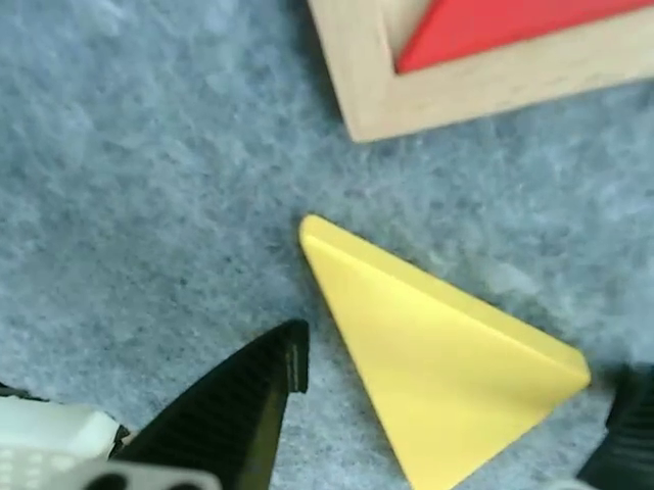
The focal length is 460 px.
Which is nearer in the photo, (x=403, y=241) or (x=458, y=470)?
(x=403, y=241)

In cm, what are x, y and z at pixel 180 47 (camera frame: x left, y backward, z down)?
(2.9, -8.5, -3.6)

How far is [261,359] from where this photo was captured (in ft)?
0.341

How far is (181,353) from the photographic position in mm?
127

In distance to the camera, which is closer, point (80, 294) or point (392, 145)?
point (392, 145)

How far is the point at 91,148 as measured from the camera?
0.320ft

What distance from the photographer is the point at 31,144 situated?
9.9cm

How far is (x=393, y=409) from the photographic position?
0.117 m

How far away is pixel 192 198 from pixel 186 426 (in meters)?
0.046

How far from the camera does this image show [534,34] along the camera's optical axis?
6.9 cm

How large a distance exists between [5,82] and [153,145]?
3.2 cm

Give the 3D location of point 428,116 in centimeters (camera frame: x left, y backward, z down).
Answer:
(-1.5, -7.8, -2.2)

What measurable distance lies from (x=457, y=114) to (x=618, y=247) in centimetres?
4.7

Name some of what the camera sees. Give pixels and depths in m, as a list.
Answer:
- yellow triangle (430, 347): 0.104 m

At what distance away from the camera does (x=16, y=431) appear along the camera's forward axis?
146 millimetres

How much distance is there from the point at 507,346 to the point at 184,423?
68 millimetres

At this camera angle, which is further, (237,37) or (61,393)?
(61,393)

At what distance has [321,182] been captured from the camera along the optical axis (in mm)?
95
